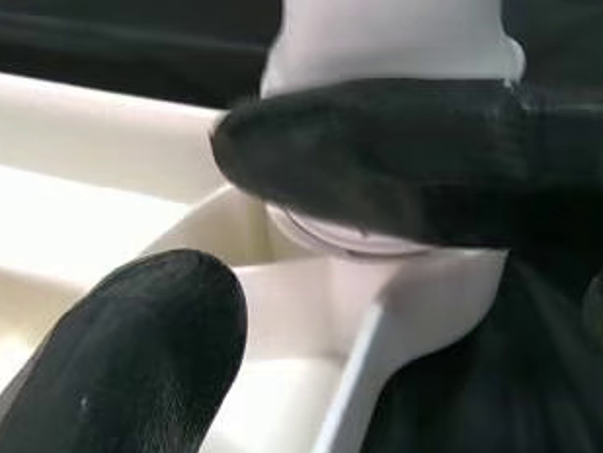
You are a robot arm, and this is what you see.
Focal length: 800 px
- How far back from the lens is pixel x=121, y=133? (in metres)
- 0.191 metres
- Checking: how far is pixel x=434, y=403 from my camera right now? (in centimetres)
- 15.3 centimetres
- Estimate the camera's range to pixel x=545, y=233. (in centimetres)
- 10.2 centimetres
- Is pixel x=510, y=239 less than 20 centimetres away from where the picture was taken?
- Yes
